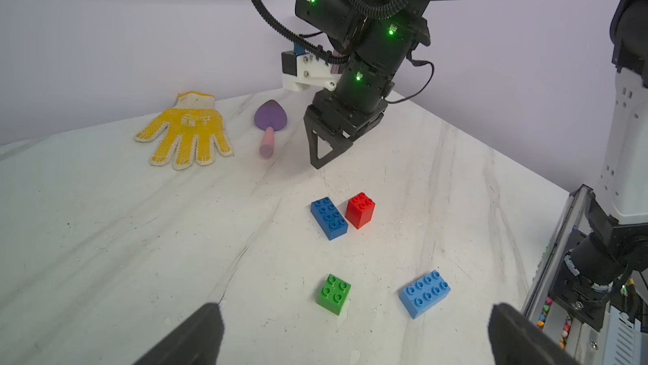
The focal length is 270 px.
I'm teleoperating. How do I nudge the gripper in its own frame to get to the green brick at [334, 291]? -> Move the gripper 1.3 inches left, 7.8 inches down and 6.8 inches forward.
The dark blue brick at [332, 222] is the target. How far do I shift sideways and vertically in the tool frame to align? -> Shift 1.7 inches left and 7.0 inches down.
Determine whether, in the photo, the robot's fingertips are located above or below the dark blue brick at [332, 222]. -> The robot's fingertips appear below the dark blue brick at [332, 222] in the photo.
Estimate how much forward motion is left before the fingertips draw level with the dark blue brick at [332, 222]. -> That'd be 10.8 inches.
